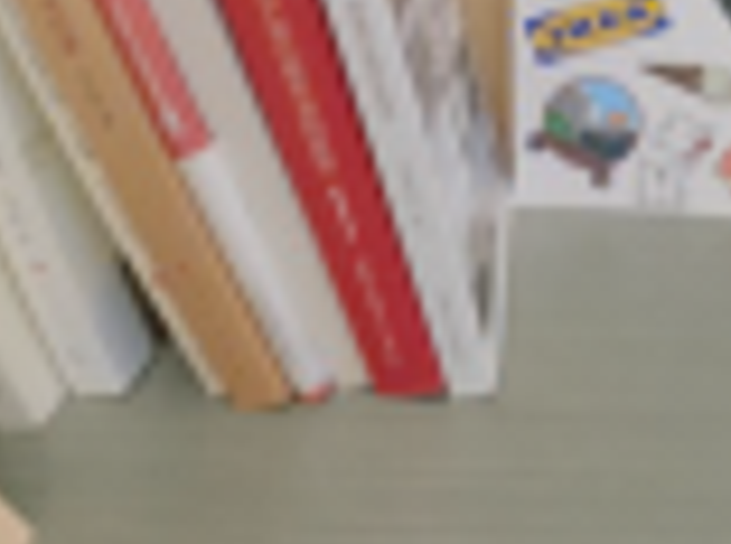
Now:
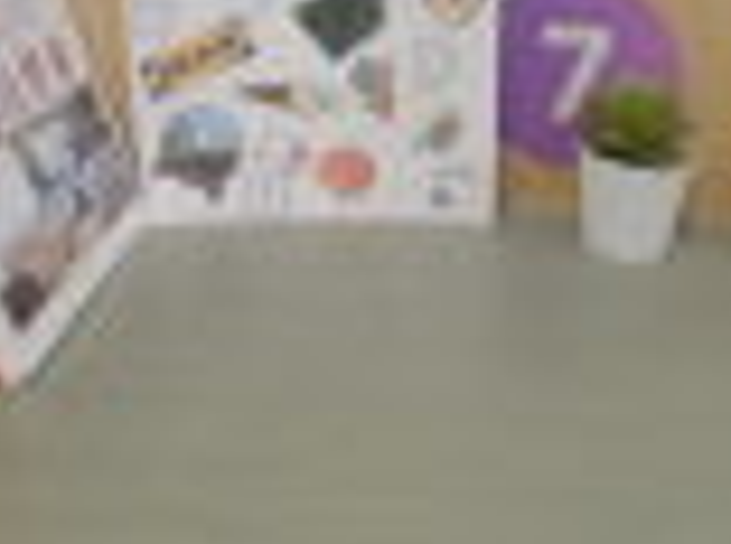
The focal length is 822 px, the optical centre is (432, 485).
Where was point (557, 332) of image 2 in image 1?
out of view
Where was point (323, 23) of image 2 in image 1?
out of view
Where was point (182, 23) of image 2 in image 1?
out of view
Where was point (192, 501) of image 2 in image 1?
out of view
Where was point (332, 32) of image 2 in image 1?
out of view
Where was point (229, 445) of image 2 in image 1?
out of view
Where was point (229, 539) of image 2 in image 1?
out of view
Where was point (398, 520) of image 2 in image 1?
out of view
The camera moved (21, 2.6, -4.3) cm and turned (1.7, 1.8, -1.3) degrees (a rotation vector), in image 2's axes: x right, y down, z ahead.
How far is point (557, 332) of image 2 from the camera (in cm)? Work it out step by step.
Match in image 1: out of view, so can't triangulate
Depth by eye ≈ 38.4 cm
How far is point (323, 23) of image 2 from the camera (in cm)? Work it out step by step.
Match in image 1: out of view, so can't triangulate
Depth by eye ≈ 39.4 cm
